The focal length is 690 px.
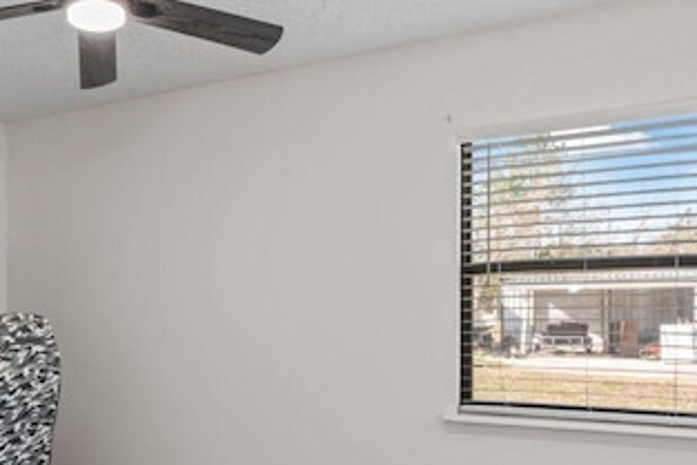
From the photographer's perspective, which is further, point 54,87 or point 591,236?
point 54,87

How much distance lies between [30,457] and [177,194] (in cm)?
164

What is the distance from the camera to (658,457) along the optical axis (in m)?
2.76

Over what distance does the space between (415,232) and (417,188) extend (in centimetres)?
20

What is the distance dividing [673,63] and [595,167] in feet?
1.43

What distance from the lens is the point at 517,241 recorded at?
3.09 m

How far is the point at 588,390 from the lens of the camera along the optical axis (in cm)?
294

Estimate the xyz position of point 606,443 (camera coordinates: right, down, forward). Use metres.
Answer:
(0.98, 0.83, 2.82)

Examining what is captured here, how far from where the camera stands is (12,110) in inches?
151

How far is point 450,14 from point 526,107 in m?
0.49

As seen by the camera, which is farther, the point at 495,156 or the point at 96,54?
the point at 495,156

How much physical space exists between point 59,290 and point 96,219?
1.63ft

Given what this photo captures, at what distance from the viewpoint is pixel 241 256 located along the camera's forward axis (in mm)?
3453

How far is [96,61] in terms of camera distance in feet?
7.34

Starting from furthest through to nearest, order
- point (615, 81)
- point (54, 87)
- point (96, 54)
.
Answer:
point (54, 87), point (615, 81), point (96, 54)

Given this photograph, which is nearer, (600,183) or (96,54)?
(96,54)

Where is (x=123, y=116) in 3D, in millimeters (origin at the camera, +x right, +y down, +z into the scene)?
(-1274, -654, 3801)

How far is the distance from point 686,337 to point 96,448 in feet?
9.41

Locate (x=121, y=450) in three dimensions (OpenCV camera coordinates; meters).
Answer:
(-1.25, 1.21, 3.54)

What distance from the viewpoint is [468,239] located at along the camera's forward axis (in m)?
3.16

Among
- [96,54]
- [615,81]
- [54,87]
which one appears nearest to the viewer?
[96,54]

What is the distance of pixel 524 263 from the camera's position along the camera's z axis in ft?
10.1

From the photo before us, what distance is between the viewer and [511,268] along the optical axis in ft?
10.1
